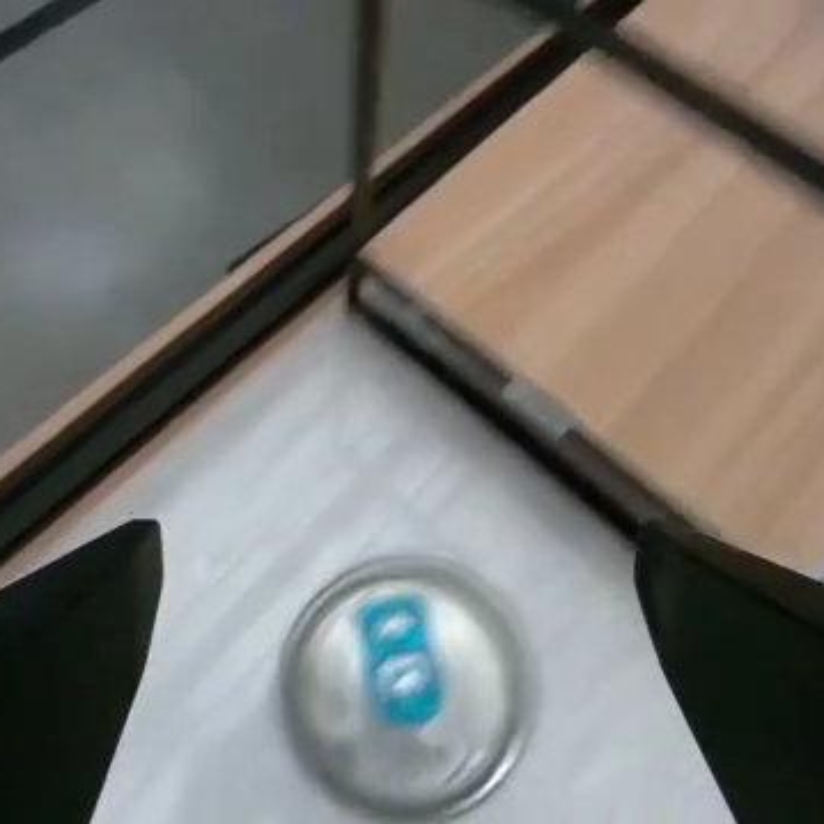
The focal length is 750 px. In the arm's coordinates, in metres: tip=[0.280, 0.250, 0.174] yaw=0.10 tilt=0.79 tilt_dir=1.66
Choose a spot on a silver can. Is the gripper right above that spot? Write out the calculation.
Silver can: at (405, 675)
Going straight down, the gripper lands at: (349, 680)
Error right in the image ≈ 0.020 m
Error up in the image ≈ 0.001 m
Image right, in the arm's axes = (cos(yaw), sin(yaw)) = (cos(0.10), sin(0.10)) = (0.995, 0.100)
Image up, in the arm's axes = (-sin(yaw), cos(yaw)) = (-0.100, 0.995)
Move = error right × image right + error up × image up = 0.020 × (0.995, 0.100) + 0.001 × (-0.100, 0.995) = (0.020, 0.003) m
New position = tip + move = (0.280, 0.250) + (0.020, 0.003) = (0.300, 0.253) m
Distance to move = √(0.020² + 0.003²) = 0.02022 m
Lined up (within 0.02 m)? 0.02022 ≥ 0.02, so no
